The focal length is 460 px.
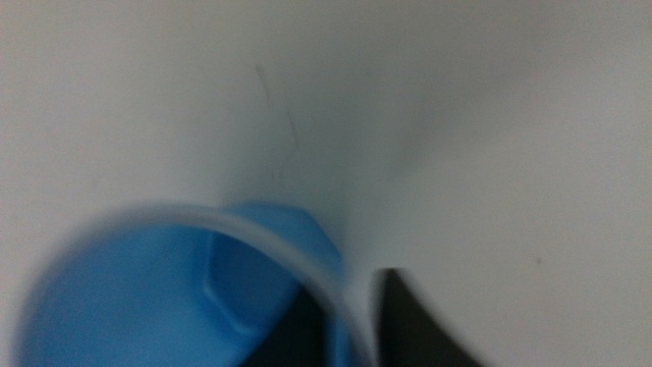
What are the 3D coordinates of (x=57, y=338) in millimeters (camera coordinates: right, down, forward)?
(-91, 53, 161)

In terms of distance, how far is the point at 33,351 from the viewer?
0.169 meters

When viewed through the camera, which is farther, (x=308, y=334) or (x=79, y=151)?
(x=79, y=151)

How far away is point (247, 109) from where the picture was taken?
0.499ft

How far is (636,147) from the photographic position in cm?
13.8

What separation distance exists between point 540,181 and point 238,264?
10.0 centimetres

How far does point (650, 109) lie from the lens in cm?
13.7

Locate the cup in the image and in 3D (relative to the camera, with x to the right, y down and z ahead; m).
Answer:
(132, 296), at (-0.063, 0.037, 0.156)

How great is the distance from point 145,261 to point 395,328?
0.329ft

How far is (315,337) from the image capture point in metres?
0.084

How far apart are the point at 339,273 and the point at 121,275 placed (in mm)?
73

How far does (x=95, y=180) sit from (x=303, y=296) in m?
0.102

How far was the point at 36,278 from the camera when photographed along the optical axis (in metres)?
0.170

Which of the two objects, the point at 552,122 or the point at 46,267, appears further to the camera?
the point at 46,267

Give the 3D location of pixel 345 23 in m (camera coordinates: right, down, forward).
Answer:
(0.008, -0.051, 0.145)

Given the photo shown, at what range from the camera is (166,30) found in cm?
15.3

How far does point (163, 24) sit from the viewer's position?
153 millimetres
